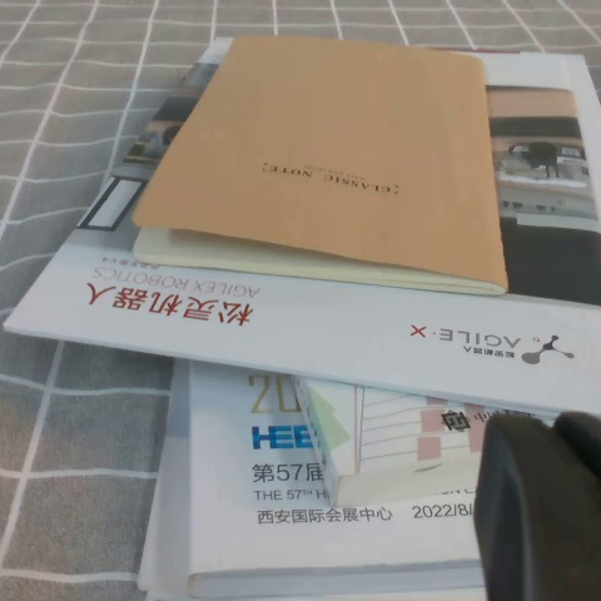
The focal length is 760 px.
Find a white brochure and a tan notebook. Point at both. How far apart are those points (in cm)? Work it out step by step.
White brochure: at (358, 338), depth ≈ 27.2 cm
Tan notebook: at (332, 152), depth ≈ 34.5 cm
Gap across the image ≈ 8.2 cm
Depth gap = 34.5 - 27.2 = 7.3 cm
Distance = sqrt(gap across the image^2 + depth gap^2) = sqrt(8.2^2 + 7.3^2) = 11.0 cm
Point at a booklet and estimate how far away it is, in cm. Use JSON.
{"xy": [268, 502], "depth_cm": 24.3}
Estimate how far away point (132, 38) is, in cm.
58.6
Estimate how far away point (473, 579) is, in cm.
23.1
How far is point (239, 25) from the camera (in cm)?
60.6
